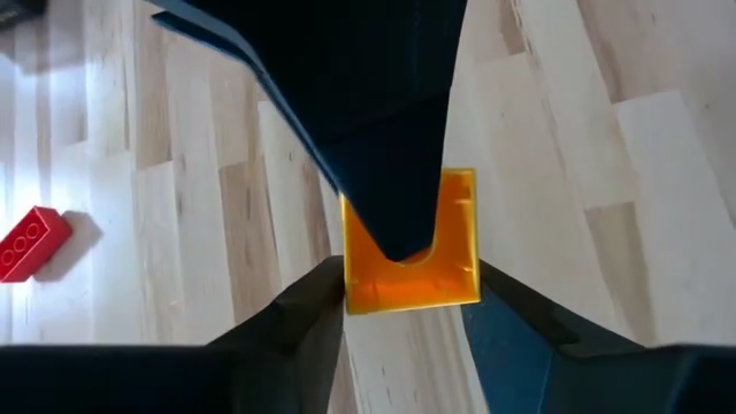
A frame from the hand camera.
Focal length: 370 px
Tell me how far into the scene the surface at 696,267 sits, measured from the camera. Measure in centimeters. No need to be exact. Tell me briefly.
The range from the camera to the surface at 696,267 is 24 cm.
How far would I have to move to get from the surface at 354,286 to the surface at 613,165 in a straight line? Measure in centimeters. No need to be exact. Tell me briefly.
distance from the surface at 354,286 to the surface at 613,165 is roughly 25 cm
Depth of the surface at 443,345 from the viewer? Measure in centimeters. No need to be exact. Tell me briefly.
Looking through the camera, the surface at 443,345 is about 26 cm away.
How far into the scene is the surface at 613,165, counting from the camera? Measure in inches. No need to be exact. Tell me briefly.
In this image, the depth of the surface at 613,165 is roughly 10 in.
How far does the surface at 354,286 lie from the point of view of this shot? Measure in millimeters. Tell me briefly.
The z-distance from the camera to the surface at 354,286 is 87 mm.
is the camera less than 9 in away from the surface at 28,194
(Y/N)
N
